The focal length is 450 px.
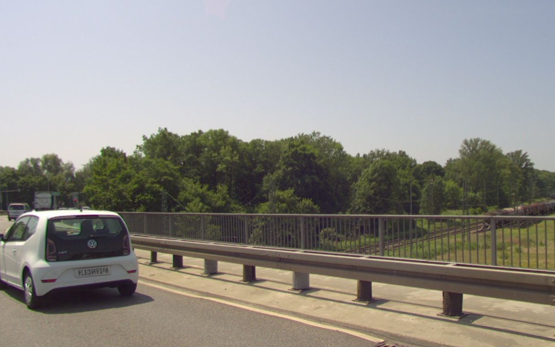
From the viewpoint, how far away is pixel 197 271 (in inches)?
385

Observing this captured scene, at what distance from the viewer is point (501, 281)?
45.5m

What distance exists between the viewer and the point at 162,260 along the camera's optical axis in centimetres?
678

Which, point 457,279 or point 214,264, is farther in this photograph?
point 457,279

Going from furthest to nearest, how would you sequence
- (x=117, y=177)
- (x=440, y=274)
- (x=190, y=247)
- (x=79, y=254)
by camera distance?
(x=117, y=177), (x=440, y=274), (x=190, y=247), (x=79, y=254)

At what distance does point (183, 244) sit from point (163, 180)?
72081 mm

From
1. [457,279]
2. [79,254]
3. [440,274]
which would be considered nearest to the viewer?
[79,254]

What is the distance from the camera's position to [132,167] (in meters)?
80.2

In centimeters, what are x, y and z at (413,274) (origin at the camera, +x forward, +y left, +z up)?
(5219, -1608, -1168)

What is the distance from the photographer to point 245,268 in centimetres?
959

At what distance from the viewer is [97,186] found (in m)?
74.6

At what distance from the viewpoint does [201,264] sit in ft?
34.7

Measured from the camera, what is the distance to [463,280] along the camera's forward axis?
47.3 metres

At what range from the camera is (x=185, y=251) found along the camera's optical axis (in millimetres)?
9206

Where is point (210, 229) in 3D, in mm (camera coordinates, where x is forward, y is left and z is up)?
(14128, 2069, -1707)

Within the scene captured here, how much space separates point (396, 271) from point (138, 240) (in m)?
50.9

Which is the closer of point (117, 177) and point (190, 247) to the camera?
point (190, 247)

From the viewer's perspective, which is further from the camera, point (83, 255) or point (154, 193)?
point (154, 193)

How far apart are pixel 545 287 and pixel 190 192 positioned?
55723mm

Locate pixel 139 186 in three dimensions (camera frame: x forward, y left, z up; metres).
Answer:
(73.33, 21.89, -2.08)

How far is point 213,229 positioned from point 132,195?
6140 cm

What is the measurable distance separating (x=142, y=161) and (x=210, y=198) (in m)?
13.1

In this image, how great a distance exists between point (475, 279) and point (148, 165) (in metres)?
56.2
